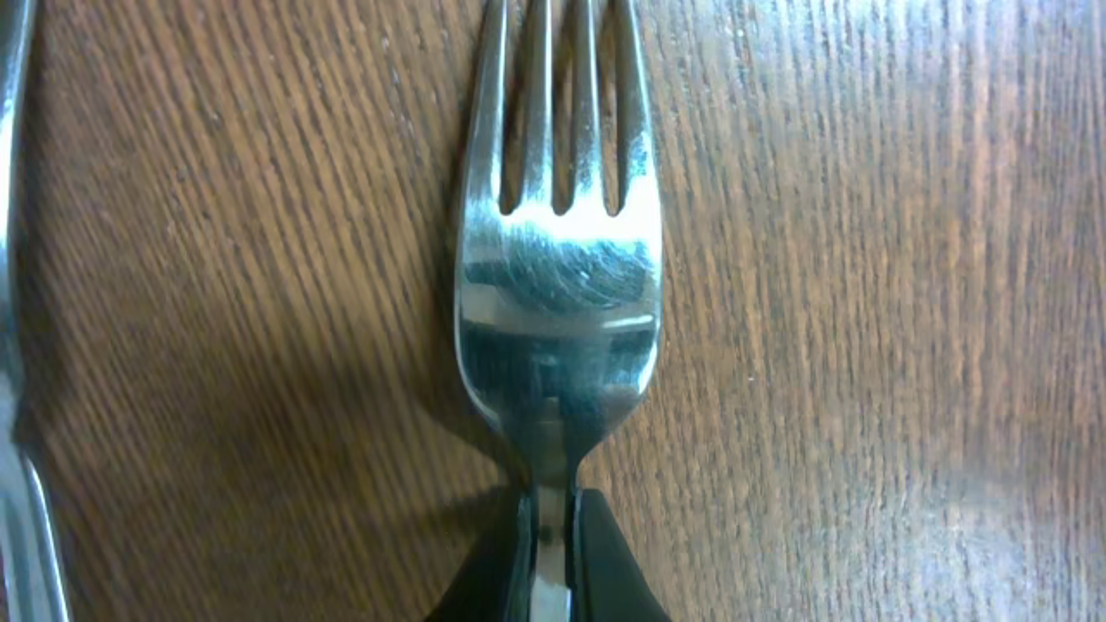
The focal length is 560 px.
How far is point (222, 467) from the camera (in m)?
0.094
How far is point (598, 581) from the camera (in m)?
0.062
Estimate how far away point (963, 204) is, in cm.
8.7
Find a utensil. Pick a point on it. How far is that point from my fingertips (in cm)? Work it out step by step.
Where the fingertips would meet: at (546, 514), depth: about 9.5 cm
Utensil: at (559, 270), depth: about 8.2 cm
Ahead = object depth - fingertip depth = 8.2 - 9.5 = -1.3 cm
Right of the fingertips: about 0.2 cm
Down from the fingertips: about -4.0 cm
Total distance = sqrt(ahead^2 + right^2 + down^2) = sqrt((-1.3)^2 + 0.2^2 + (-4.0)^2) = 4.2 cm
